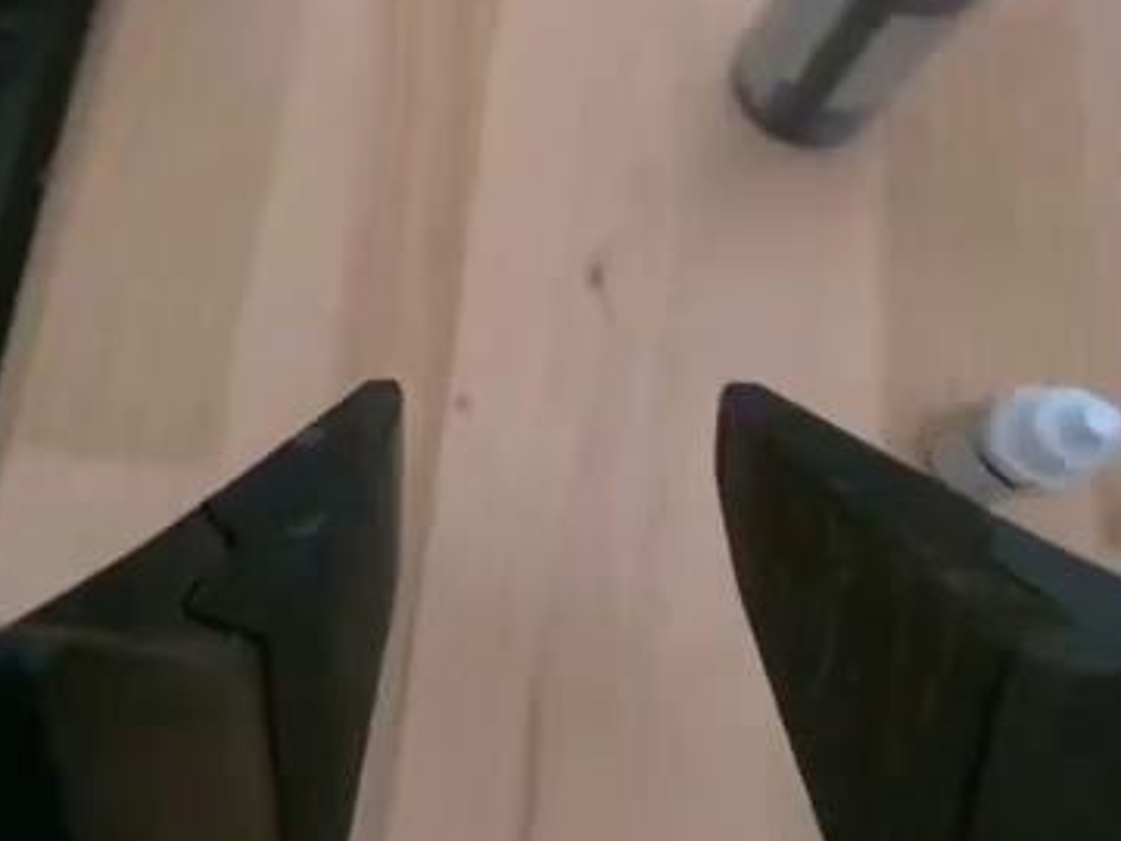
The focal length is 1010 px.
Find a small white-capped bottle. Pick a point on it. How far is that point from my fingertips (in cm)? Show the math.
Where the fingertips would meet: at (561, 459), depth ≈ 10.9 cm
Small white-capped bottle: at (1038, 440), depth ≈ 17.7 cm
Forward = object depth − fingertip depth = 17.7 − 10.9 = 6.8 cm
Right of the fingertips ≈ 9.1 cm
Down from the fingertips ≈ 0.8 cm
Distance = √(forward² + right² + down²) = √(6.8² + 9.1² + 0.8²) = 11.4 cm
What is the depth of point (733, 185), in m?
0.231
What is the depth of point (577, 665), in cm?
20.0
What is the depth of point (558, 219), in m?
0.228
